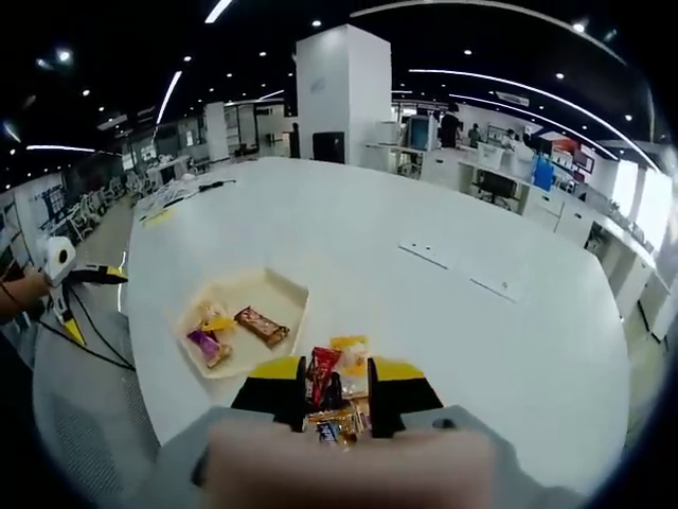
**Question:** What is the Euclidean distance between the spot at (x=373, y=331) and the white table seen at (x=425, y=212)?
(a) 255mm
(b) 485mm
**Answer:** b

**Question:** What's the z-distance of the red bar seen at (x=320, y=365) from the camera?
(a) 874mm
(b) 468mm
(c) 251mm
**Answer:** c

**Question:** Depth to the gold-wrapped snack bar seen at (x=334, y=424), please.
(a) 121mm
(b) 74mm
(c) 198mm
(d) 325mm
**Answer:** c

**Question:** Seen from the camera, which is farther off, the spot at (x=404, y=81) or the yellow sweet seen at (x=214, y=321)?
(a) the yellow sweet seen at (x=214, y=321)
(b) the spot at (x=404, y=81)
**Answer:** b

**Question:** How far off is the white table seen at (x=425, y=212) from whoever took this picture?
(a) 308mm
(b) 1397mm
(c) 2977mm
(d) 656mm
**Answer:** d

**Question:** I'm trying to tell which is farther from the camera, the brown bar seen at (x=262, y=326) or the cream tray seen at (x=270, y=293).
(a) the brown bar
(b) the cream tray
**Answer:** b

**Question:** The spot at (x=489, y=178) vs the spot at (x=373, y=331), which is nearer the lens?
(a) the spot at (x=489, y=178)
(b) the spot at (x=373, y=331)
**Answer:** b

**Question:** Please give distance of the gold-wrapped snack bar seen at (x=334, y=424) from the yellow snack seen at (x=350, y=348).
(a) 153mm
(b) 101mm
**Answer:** b

